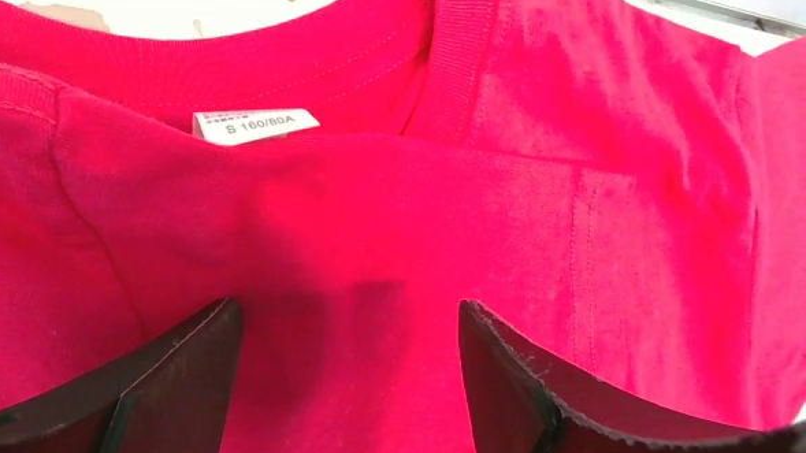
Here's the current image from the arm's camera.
- Could the gripper sweep through the whole right half of the photo and hit the part of the red t-shirt at pixel (534,148)?
- Yes
- To centre the red t-shirt at pixel (534,148) in a zoomed-in view, which direction should the view window pan, right or left?
- Right
- Which vertical rule-of-thirds line is the white size label at pixel (226,127) farther from: left or right?
- Right
